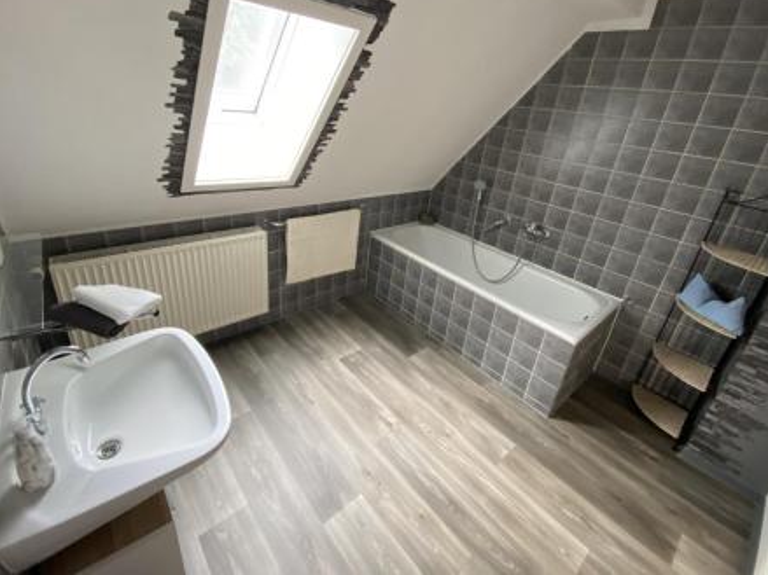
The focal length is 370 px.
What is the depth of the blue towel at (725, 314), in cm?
170.4
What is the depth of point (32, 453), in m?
0.793
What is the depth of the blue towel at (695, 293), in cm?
186.1
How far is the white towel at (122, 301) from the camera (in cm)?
93.5
